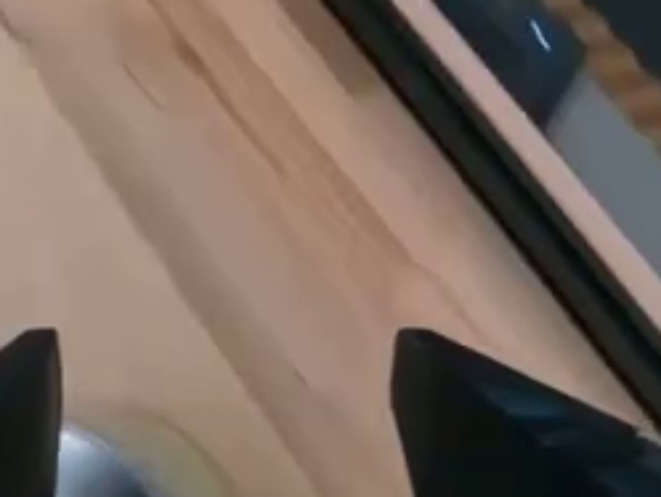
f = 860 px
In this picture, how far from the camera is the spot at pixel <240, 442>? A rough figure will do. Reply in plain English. From where the picture was taken, the spot at pixel <240, 442> is about 23cm away.
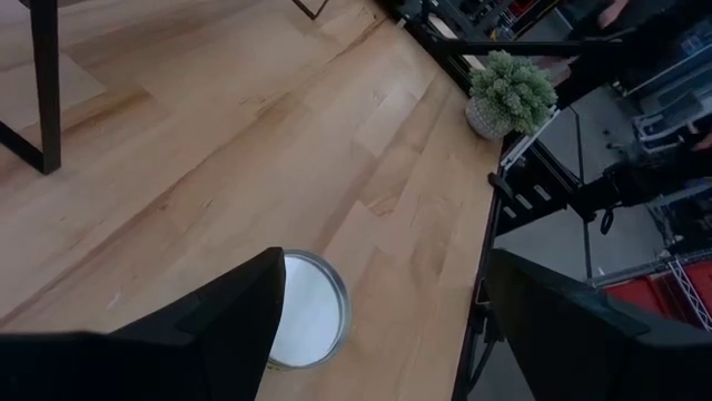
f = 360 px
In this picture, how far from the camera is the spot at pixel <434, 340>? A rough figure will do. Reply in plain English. From where the picture was taken, the spot at pixel <434, 340> is about 39cm away.
